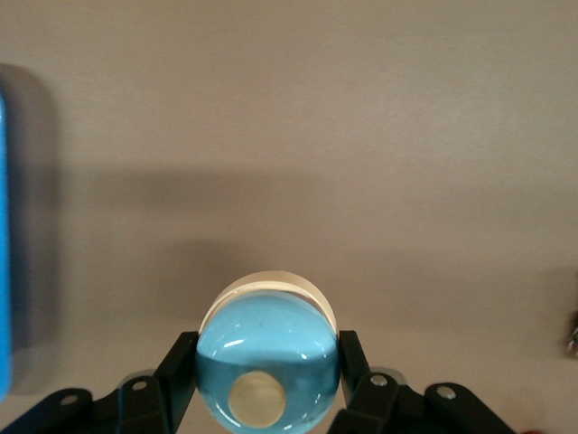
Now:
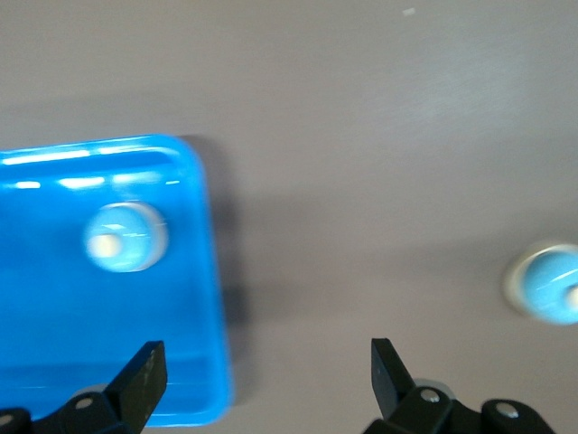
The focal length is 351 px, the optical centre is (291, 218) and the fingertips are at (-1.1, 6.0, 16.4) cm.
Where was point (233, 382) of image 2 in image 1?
[9, 371]
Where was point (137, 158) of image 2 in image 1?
out of view
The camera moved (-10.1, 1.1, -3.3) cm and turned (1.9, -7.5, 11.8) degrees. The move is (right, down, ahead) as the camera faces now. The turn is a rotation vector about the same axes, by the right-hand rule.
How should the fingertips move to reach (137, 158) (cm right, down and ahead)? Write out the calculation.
Same point in image 1: out of view, so can't triangulate
Depth ≈ 29.5 cm
Right of the camera = (x − centre x) × depth / focal length = (137 − 291) × 29.5 / 351 = -12.9 cm
Down from the camera = (y − centre y) × depth / focal length = (158 − 218) × 29.5 / 351 = -5.0 cm
Offset = (right, down, depth) − fingertips = (-12.9, -5.0, 29.5) − (-1.1, 6.0, 16.4) = (-11.8, -11.0, 13.1) cm
Is that point where the fingertips would close? no
